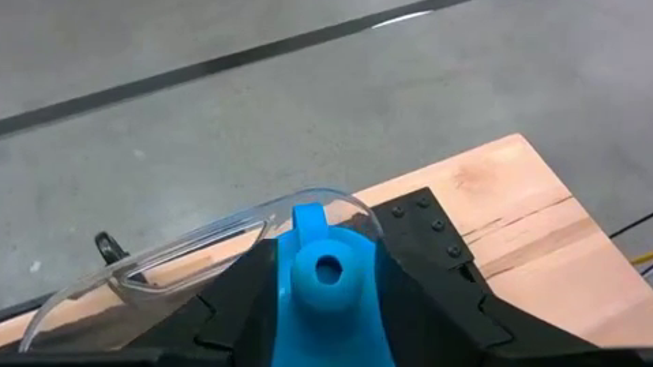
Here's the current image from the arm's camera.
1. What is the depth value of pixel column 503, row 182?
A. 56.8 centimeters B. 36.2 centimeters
B. 36.2 centimeters
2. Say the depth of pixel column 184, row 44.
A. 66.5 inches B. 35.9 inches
A. 66.5 inches
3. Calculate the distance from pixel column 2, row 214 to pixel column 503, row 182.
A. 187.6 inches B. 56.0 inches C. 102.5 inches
B. 56.0 inches
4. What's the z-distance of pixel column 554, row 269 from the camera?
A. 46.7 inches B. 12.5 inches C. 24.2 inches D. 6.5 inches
B. 12.5 inches
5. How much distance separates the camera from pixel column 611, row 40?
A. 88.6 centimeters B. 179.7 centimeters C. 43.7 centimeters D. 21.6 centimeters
B. 179.7 centimeters
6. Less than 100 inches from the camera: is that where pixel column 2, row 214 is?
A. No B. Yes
B. Yes
